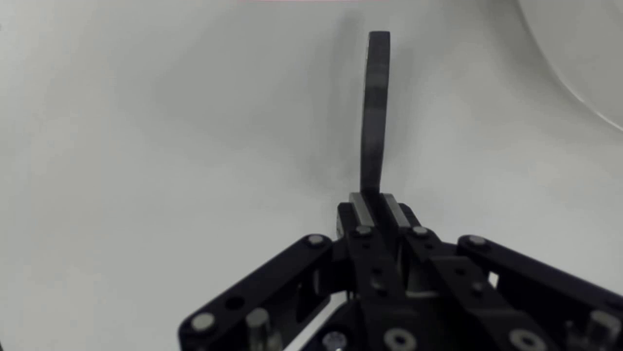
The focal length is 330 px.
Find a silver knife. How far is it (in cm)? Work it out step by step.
Position in the image: (375, 111)
Opposite edges: (369, 194), (379, 31)
Apparent span = √((379 - 369)² + (194 - 31)²) = 163 px
Real span ≈ 7.7 cm
Depth = focal length · real span / apparent span = 330 · 7.7 / 163 = 15.6 cm
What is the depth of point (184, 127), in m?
0.176
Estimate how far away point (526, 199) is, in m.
0.185
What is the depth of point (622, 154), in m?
0.178
